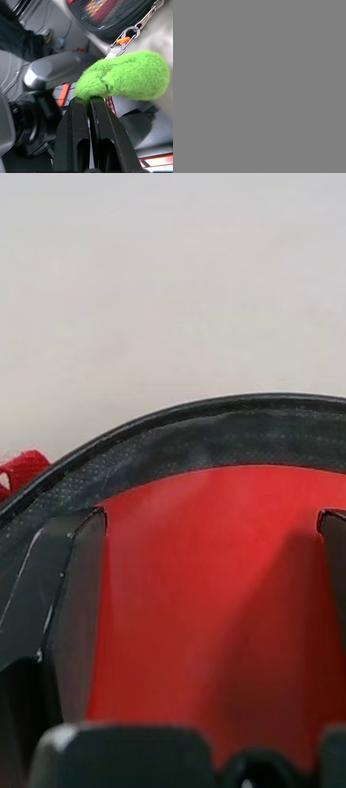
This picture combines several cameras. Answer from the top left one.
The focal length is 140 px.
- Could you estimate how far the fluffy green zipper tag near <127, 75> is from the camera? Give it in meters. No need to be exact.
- 0.08 m or so.
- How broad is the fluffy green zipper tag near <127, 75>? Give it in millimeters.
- Around 26 mm, I'd say.
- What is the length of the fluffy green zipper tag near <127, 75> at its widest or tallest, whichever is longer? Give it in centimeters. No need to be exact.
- Around 5 cm, longest side.
